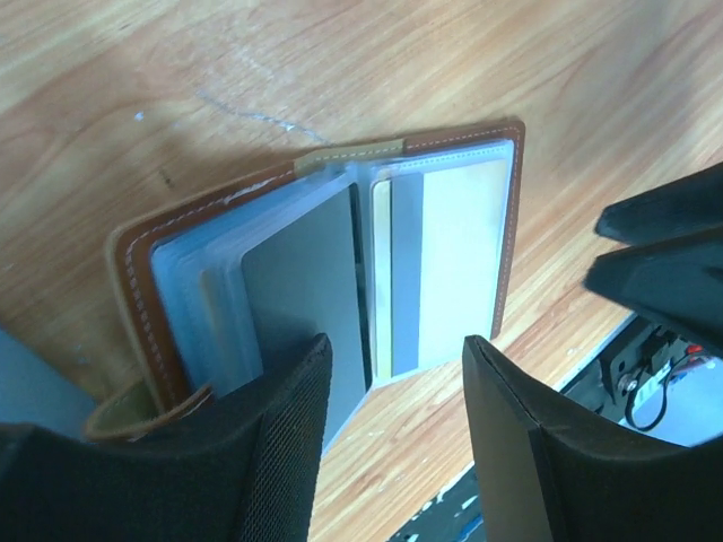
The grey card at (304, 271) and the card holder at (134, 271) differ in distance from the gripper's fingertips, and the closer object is the grey card.
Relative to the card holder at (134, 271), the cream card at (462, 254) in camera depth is farther.
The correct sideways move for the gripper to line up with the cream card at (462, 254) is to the right.
